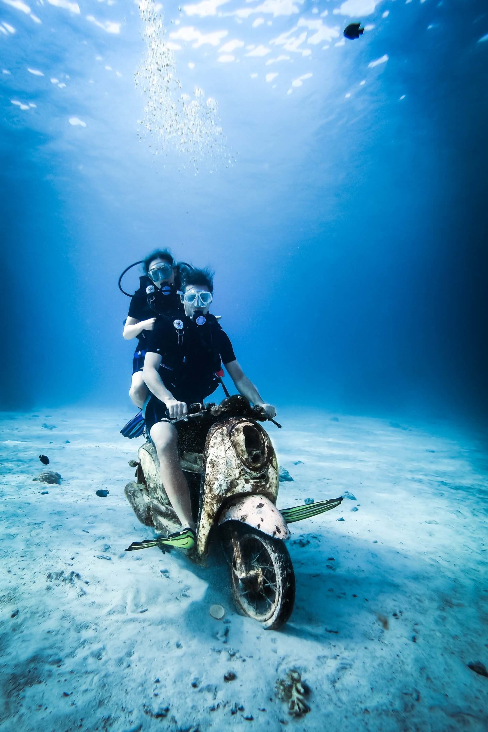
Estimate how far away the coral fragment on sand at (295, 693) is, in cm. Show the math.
Edges: (286, 674), (309, 711)
True size: about 22.8 cm
Size in the image = sqrt((309 - 286)^2 + (711 - 674)^2) = 44 px
Focal length: about 280 px
Depth = focal length * true size / size in the image = 280 * 22.8 / 44 = 145.1 cm
